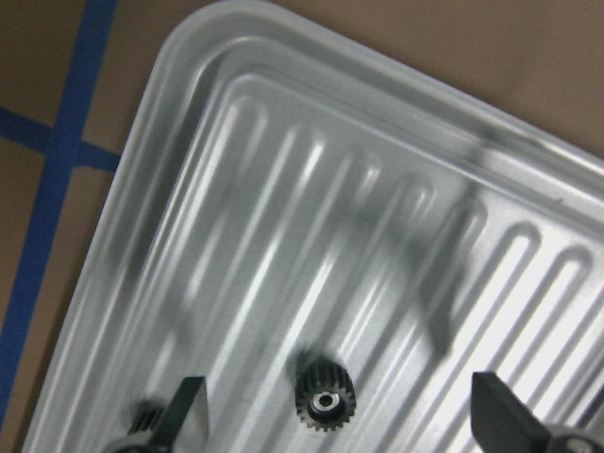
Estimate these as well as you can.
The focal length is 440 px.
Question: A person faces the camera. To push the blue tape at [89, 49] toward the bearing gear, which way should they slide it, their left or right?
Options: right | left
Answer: left

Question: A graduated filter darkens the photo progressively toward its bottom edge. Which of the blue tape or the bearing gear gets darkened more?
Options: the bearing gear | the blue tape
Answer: the bearing gear

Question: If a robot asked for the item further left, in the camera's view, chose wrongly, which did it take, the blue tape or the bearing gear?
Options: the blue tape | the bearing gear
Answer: the bearing gear

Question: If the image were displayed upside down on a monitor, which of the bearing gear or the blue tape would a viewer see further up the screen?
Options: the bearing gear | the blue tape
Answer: the bearing gear

